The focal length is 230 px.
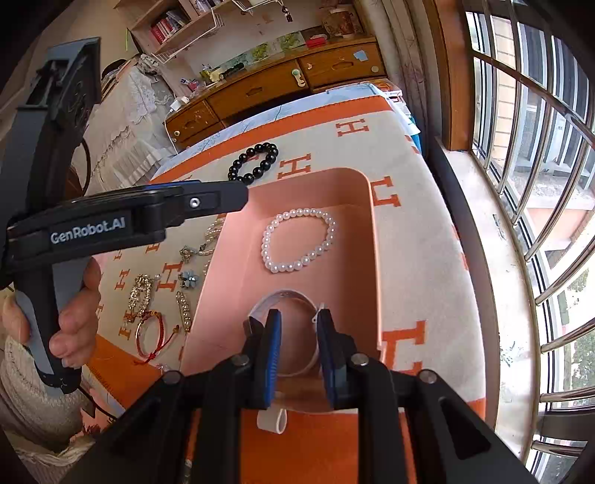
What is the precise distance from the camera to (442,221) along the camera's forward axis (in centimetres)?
16.6

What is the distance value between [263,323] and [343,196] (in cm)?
13.1

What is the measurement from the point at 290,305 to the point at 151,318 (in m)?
0.203

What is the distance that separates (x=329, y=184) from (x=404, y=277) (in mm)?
101

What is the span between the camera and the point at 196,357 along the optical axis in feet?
0.466

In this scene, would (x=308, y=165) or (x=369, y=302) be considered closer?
(x=369, y=302)

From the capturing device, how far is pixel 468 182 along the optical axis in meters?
0.558

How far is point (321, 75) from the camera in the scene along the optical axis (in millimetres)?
731

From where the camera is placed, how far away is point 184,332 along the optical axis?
0.211 m

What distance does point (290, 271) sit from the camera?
19.5 centimetres

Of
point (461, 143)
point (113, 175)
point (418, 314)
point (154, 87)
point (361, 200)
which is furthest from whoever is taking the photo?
point (113, 175)

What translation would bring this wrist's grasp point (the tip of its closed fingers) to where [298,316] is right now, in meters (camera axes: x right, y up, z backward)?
(-0.001, -0.009, -0.039)

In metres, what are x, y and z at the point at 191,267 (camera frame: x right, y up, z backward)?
(-0.132, -0.014, -0.258)

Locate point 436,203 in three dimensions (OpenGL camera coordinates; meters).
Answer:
(0.126, 0.049, -0.177)

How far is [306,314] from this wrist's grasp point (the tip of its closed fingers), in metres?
0.038

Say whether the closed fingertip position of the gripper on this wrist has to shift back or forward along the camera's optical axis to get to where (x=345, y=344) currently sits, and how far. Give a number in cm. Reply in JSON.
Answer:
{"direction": "back", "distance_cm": 4.3}

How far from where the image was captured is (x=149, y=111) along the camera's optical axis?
3.141ft

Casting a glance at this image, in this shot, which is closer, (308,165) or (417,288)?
(417,288)

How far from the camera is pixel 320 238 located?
0.663ft

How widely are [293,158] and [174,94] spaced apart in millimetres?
1408

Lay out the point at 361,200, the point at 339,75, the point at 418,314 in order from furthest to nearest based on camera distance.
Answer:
the point at 339,75 > the point at 361,200 > the point at 418,314

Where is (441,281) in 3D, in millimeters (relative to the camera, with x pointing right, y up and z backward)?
(105, -19, -143)

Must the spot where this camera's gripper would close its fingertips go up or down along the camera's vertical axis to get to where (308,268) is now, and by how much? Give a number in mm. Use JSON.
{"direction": "up", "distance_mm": 27}

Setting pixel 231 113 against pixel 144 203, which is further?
pixel 231 113

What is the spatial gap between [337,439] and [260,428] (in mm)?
52

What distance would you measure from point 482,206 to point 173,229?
0.779 metres

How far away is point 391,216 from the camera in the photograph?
18.9 centimetres
